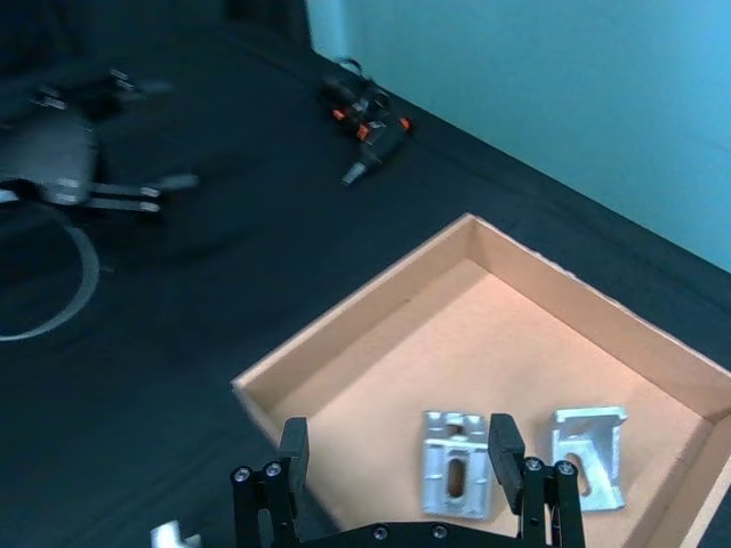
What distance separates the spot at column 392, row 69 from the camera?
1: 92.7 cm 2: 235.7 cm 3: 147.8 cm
1
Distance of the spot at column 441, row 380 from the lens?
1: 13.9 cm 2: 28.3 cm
2
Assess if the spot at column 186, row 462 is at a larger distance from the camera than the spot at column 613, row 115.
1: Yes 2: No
2
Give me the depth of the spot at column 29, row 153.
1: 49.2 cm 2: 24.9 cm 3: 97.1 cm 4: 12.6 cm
2
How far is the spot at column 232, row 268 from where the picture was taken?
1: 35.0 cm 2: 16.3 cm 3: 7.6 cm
1
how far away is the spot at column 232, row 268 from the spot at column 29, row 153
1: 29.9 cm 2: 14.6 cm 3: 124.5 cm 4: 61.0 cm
2
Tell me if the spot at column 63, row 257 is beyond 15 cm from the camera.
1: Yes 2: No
1
